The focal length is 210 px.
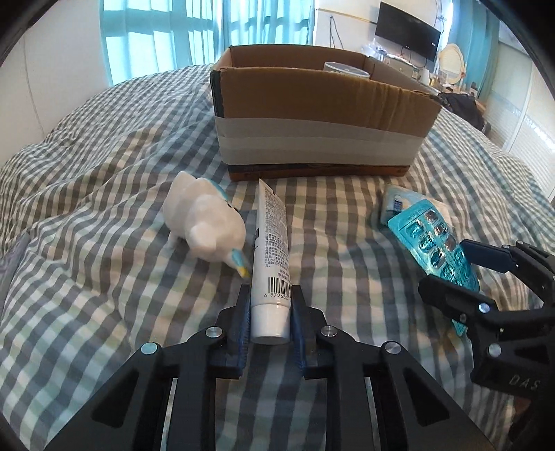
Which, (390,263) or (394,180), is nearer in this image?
(390,263)

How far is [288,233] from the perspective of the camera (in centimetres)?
15.8

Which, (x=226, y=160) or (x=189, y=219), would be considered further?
(x=226, y=160)

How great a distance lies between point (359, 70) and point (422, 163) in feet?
0.501

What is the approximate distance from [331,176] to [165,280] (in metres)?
0.172

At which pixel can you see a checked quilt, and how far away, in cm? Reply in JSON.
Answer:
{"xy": [103, 180], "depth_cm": 17.6}

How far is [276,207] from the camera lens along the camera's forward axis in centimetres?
14.7

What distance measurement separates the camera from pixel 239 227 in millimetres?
126

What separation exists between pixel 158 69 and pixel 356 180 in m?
1.178

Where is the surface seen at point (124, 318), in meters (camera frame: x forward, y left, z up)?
(0.111, 0.097, -0.054)

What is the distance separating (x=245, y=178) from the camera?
19.5 centimetres

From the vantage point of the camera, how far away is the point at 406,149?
0.174 metres

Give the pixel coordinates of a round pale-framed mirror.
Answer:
(451, 62)

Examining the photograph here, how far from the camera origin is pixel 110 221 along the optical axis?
0.147 meters

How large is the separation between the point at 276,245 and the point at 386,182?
0.537ft

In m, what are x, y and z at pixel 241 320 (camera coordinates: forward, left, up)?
(0.087, 0.012, -0.036)

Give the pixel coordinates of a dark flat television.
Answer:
[408, 29]

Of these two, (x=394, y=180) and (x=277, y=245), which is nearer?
(x=277, y=245)

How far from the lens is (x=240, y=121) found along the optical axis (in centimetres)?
14.3

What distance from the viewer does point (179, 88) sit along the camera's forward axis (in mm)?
336
